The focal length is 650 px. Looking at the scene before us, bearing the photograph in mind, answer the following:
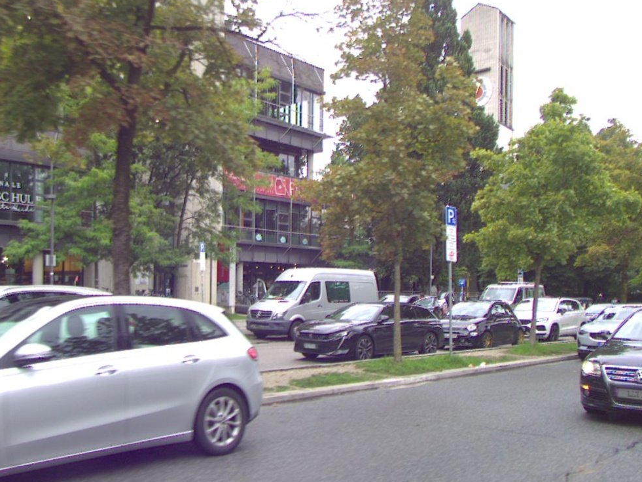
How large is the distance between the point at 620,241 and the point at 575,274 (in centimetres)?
5203

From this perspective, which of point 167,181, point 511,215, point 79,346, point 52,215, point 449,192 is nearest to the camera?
point 79,346

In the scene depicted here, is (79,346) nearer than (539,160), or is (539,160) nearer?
(79,346)

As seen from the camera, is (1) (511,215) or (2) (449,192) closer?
(1) (511,215)

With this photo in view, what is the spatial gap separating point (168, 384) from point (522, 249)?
15110 millimetres

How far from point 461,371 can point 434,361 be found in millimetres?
847

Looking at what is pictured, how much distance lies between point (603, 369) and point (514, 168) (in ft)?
33.9

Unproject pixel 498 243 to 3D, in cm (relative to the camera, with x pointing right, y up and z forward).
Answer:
(490, -12, 1968)

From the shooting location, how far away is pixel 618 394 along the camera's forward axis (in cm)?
869

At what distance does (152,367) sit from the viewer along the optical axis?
562cm

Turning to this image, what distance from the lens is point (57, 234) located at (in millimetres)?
24777

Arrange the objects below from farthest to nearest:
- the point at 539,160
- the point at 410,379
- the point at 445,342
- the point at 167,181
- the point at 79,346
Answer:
the point at 167,181, the point at 539,160, the point at 445,342, the point at 410,379, the point at 79,346

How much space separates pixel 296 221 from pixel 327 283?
3068 centimetres

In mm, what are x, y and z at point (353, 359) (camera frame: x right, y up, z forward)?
(767, -2764, 16028)

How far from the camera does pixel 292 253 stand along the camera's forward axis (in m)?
49.2

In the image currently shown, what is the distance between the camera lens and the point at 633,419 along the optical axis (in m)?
8.75

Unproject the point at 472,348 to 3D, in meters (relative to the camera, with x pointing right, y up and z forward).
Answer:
(3.93, -2.79, 18.19)

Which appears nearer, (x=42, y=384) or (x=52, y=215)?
(x=42, y=384)

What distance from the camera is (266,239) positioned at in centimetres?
4687

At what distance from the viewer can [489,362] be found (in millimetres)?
15597

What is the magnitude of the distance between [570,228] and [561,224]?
381mm

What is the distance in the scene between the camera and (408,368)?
13.3 m

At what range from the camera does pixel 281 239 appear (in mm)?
48322
